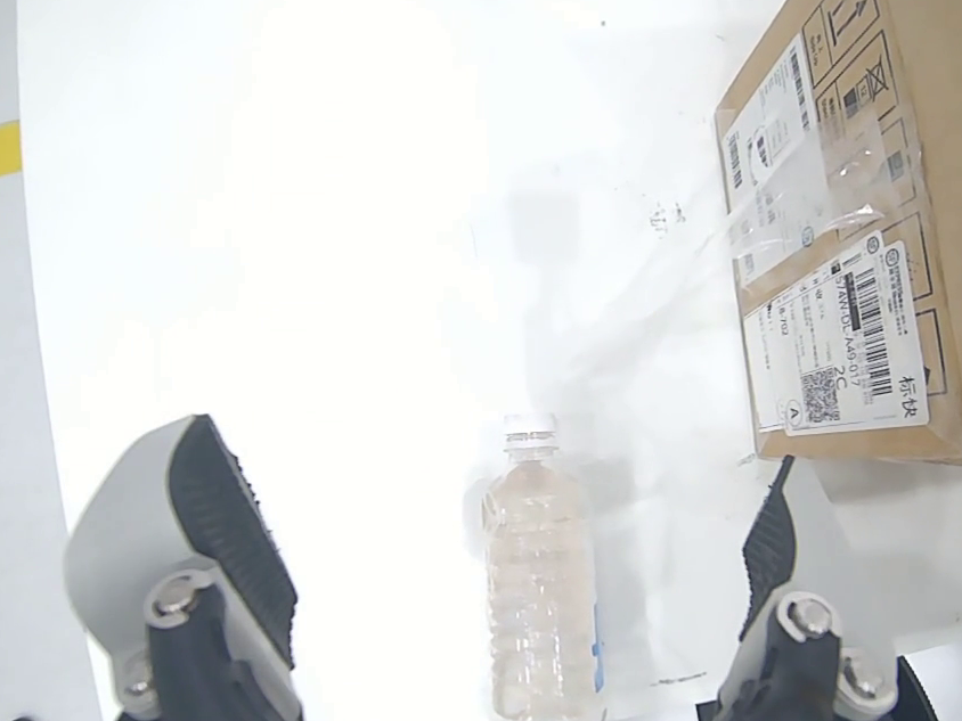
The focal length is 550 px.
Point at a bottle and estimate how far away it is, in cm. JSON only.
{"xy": [538, 535], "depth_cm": 28.5}
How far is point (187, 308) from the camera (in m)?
0.339
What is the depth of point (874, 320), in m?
0.231
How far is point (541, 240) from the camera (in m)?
0.351
